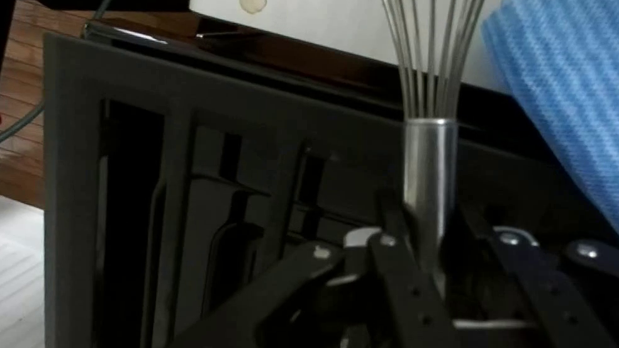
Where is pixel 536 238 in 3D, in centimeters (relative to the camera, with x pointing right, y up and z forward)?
(9.3, -2.6, 18.3)

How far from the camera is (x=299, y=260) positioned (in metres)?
0.116

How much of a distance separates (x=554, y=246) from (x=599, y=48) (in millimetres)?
79

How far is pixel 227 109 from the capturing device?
0.203 meters

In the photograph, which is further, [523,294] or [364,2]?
[364,2]

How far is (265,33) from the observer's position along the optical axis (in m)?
0.224

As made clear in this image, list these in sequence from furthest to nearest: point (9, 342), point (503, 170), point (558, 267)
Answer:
point (9, 342) → point (503, 170) → point (558, 267)

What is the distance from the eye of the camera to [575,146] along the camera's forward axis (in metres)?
0.157

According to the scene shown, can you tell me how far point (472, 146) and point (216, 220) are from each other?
15.0 cm

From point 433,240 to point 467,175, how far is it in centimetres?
4.5

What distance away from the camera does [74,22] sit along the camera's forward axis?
1.285 metres

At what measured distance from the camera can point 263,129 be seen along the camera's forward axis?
20.2 cm

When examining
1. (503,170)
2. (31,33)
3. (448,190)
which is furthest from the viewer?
(31,33)

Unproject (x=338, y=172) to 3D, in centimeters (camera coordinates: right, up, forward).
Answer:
(1.3, 0.1, 20.9)

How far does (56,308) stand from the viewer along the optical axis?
0.273 metres

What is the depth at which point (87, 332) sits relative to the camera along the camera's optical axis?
0.910ft

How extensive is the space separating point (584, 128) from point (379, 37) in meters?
0.094

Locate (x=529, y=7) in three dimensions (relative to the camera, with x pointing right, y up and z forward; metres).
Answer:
(0.077, 0.059, 0.157)

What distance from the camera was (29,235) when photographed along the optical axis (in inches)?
58.11

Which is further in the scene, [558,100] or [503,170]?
[503,170]

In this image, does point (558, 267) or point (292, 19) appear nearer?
point (558, 267)

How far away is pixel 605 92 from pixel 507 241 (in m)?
0.073

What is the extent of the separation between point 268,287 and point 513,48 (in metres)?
0.121
